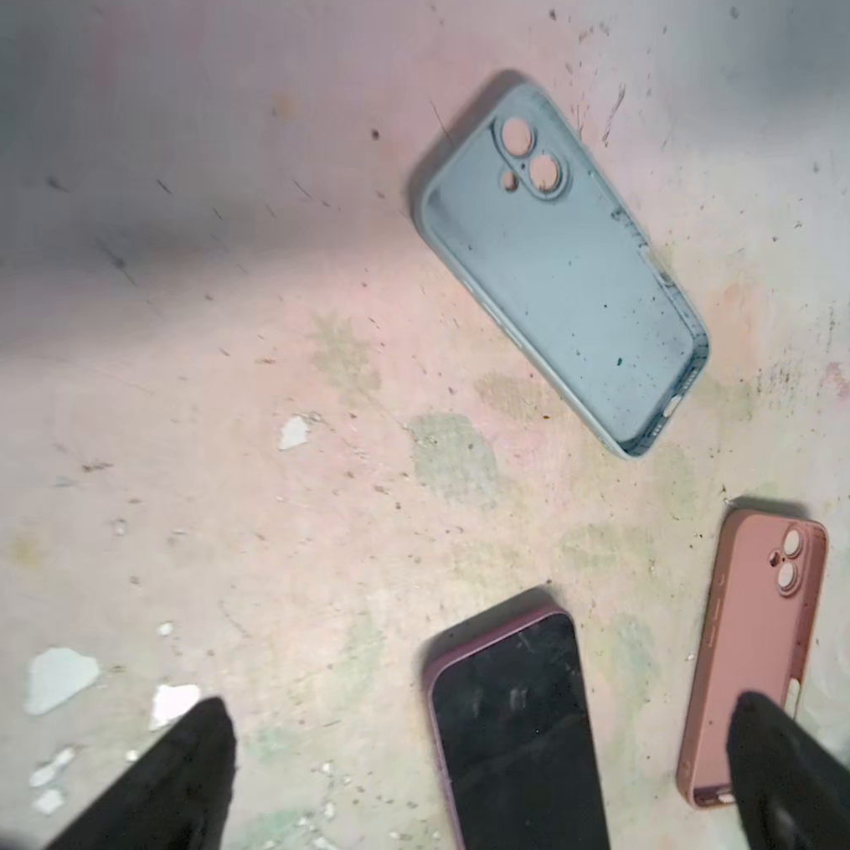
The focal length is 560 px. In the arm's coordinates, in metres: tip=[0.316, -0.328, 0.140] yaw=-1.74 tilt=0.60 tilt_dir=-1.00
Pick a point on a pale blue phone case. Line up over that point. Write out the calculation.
Pale blue phone case: at (551, 258)
Where the gripper would land: (316, 518)
Gap right in the image ≈ 0.101 m
Gap up in the image ≈ 0.093 m
Image right, in the arm's axes = (cos(yaw), sin(yaw)) = (cos(-1.74), sin(-1.74)) = (-0.168, -0.986)
Image up, in the arm's axes = (-sin(yaw), cos(yaw)) = (0.986, -0.168)
Move = gap right × image right + gap up × image up = 0.101 × (-0.168, -0.986) + 0.093 × (0.986, -0.168) = (0.075, -0.115) m
New position = tip + move = (0.316, -0.328) + (0.075, -0.115) = (0.391, -0.443) m
Length of the move = √(0.075² + (-0.115)²) = 0.137 m
Already lined up (within 0.02 m)? 0.137 ≥ 0.02, so no
